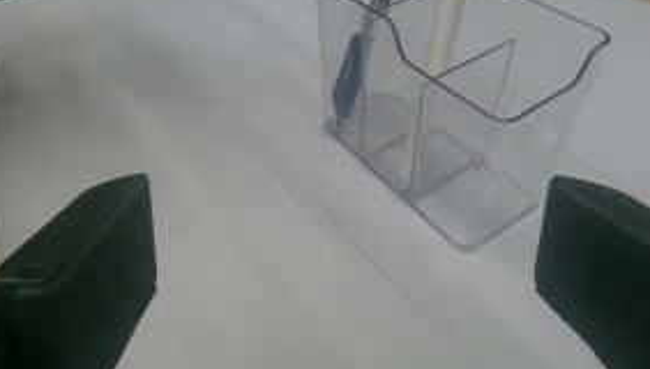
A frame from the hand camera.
1. which is nearer, the holder at <457, 102> or the point at <44, 231>
The point at <44, 231>
2. What is the distance between the point at <109, 174> and the point at <56, 109>, measured point to point?
89 millimetres
3. Who's farther from the camera here, the point at <88, 324> or the point at <300, 363>?
The point at <300, 363>
4. Check which of the point at <109, 174> and the point at <365, 257> is farther from the camera.
The point at <109, 174>
5. Depth estimate for the point at <56, 109>, please.
346 millimetres
6. Between the holder at <457, 102> and the point at <88, 324>, what's the distance?
173 millimetres
7. how far away is the point at <178, 238> from the camera in this shot
268 millimetres
8. How long would a straight line from the point at <44, 231> to the point at <300, 363> be?
169 millimetres
